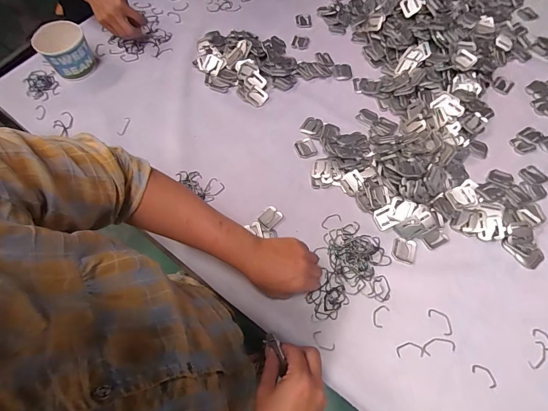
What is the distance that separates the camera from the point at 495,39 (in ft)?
2.279

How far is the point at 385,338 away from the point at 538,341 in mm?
217

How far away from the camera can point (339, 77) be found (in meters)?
0.689

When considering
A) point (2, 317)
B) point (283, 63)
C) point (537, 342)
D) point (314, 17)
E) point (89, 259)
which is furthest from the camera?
point (314, 17)

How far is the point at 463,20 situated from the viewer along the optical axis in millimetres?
710

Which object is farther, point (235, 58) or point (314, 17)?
point (314, 17)

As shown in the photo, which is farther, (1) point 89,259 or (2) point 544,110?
(2) point 544,110

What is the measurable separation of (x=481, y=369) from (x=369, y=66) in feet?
1.900

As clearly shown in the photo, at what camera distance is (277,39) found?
0.716m

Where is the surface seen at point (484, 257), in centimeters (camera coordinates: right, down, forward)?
(33.0, 8.2, 52.0)

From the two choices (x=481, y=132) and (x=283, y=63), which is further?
(x=283, y=63)

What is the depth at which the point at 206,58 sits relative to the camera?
691 mm

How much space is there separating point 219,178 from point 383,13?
1.633ft

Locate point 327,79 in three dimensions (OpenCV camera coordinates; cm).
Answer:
(11.0, -26.1, 68.7)

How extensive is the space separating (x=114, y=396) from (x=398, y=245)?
442mm

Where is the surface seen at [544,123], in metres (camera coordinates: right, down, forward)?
(0.509, -0.154, 0.624)

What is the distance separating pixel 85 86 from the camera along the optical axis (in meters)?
0.689

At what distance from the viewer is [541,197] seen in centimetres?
56.5

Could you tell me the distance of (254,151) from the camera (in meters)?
0.619

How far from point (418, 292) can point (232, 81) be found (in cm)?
51.9

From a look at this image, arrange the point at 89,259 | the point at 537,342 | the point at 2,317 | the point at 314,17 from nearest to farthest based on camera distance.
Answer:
the point at 2,317 < the point at 89,259 < the point at 537,342 < the point at 314,17

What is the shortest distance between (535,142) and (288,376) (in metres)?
0.609

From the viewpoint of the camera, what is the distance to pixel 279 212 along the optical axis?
56.0 centimetres
